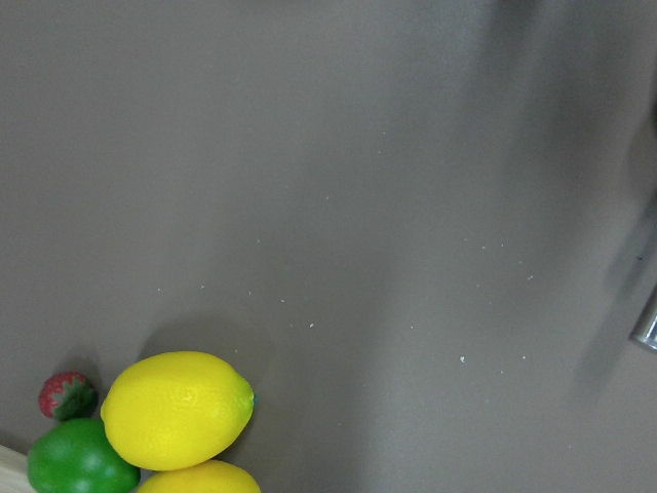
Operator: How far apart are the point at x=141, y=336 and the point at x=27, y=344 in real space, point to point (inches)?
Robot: 3.4 inches
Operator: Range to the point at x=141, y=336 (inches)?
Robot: Approximately 12.8 inches.
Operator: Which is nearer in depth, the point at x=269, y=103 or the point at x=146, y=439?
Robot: The point at x=146, y=439 is closer to the camera.
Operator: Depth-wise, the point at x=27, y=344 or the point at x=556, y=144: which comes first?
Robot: the point at x=556, y=144
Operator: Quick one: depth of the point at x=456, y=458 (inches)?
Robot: Roughly 11.8 inches.
